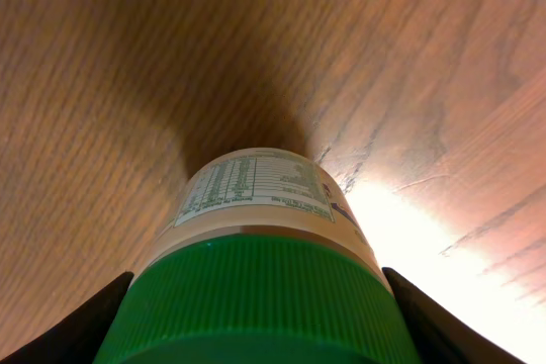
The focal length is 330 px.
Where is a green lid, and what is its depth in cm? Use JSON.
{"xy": [248, 298], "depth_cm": 5.4}
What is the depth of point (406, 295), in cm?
7.3
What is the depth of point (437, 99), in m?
0.13
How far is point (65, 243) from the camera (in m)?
0.16
